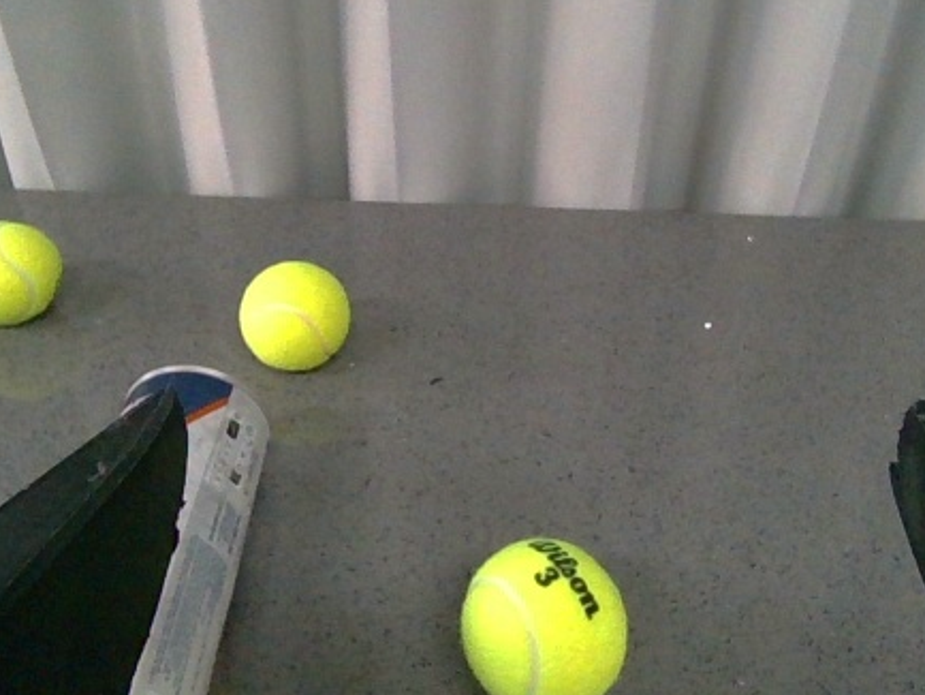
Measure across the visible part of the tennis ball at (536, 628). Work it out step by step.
Physical size ≈ 6.6 cm
Endpoints: (460, 628), (626, 628)
Size in the image = 626 - 460 = 166 px
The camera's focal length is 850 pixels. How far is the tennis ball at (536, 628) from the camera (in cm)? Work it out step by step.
Distance = focal length * physical size / size in the image = 850 * 6.6 / 166 = 33.8 cm
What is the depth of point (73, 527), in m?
0.08
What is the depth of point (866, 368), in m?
0.55
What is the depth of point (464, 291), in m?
0.61
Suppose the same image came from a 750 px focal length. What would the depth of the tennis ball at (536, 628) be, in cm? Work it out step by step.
Distance = focal length * physical size / size in the image = 750 * 6.6 / 166 = 29.8 cm
